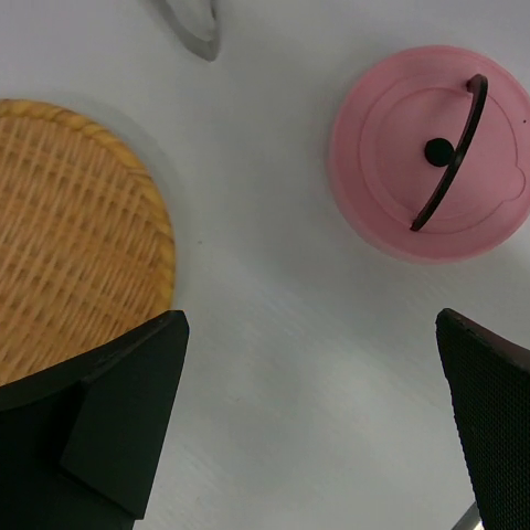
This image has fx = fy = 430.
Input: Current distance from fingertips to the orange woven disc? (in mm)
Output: About 167 millimeters
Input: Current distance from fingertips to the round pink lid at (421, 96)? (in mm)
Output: About 157 millimeters
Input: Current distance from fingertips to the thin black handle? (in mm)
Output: About 153 millimeters
